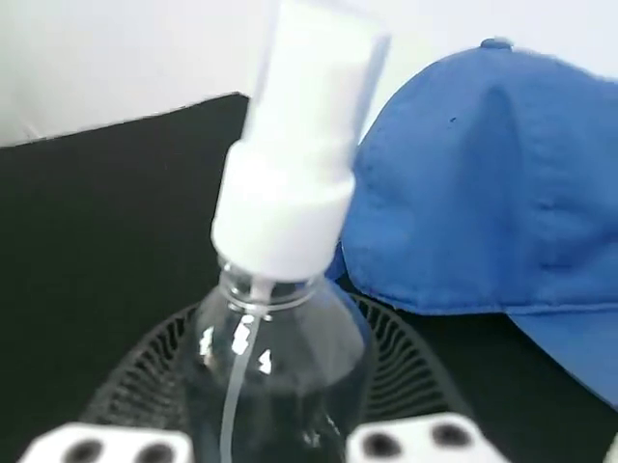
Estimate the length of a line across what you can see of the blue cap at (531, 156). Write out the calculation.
Actual size ≈ 12.6 cm
Endpoints: (475, 313), (565, 64)
Apparent size = sqrt((565 - 475)^2 + (313 - 64)^2) = 265 px
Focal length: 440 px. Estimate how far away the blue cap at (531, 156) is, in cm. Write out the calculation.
Depth = focal length * actual size / apparent size = 440 * 12.6 / 265 = 20.9 cm
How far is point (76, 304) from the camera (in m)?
0.215
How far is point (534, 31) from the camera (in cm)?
34.0
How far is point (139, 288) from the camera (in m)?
0.226
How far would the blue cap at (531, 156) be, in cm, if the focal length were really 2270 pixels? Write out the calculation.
Depth = focal length * actual size / apparent size = 2270 * 12.6 / 265 = 107.9 cm
